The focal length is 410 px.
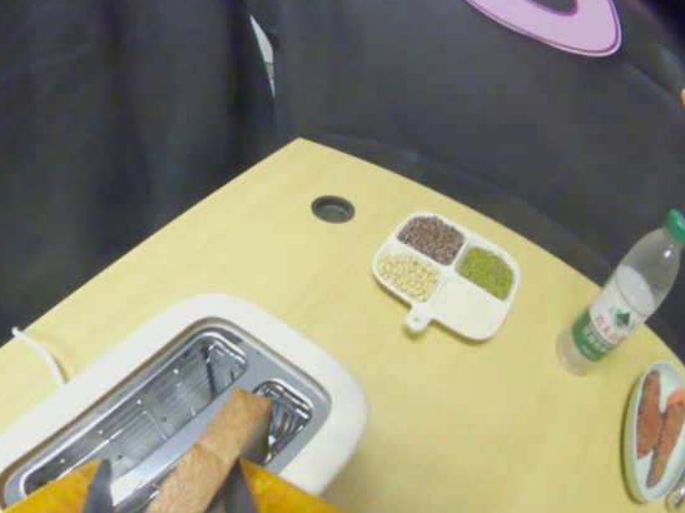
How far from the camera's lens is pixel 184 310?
18.1 cm

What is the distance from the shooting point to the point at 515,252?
0.504m

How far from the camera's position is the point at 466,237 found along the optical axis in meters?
0.497

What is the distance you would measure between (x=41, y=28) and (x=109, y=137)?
23.3 centimetres

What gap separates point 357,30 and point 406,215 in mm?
326

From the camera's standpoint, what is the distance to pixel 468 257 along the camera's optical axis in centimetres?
47.2

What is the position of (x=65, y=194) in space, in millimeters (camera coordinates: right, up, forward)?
(-406, 124, 516)

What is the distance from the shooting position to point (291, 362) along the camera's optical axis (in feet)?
0.551

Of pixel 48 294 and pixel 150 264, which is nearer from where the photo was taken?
pixel 150 264

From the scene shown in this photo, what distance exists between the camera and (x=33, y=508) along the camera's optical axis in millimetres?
68

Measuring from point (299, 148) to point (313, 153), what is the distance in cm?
2.6

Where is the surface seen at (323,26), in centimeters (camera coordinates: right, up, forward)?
(1.5, 40.5, 54.9)

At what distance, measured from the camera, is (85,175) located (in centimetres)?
53.0

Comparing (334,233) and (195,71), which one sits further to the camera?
(195,71)

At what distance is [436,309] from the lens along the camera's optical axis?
1.319ft

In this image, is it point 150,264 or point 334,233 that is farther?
point 334,233

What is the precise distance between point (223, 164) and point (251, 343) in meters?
0.606
